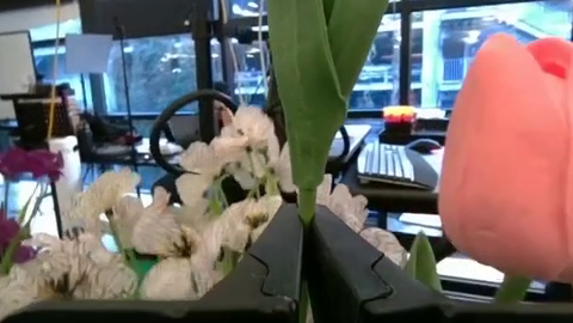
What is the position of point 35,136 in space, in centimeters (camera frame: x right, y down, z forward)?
(-165.4, -16.1, 245.7)

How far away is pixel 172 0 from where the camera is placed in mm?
3925

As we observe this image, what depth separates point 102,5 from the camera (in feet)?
13.731

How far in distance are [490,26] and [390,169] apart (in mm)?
2898

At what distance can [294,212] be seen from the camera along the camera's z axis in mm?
98

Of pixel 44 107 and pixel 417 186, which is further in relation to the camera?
pixel 44 107

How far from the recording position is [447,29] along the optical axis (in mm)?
3410

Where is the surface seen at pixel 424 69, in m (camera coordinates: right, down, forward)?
(1.237, -0.823, 3.506)

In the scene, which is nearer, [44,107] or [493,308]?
[493,308]

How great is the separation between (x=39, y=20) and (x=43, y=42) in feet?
1.248

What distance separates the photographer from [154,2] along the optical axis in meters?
3.990

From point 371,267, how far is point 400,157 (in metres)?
1.241

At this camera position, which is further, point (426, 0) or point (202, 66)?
point (426, 0)

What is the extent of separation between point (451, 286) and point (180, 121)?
2.361 meters

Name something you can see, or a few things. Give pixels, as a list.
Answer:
- green stem (296, 67)

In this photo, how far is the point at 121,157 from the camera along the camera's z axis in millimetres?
2391

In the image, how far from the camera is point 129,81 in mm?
4221

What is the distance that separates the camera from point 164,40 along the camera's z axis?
13.261 ft
